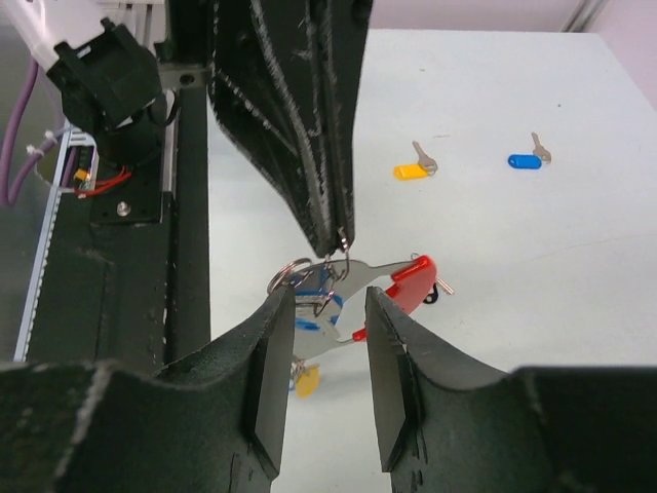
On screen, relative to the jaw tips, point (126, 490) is lower.
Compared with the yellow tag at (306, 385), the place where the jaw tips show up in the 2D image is higher.
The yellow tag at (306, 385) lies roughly 10 inches from the fingertips.
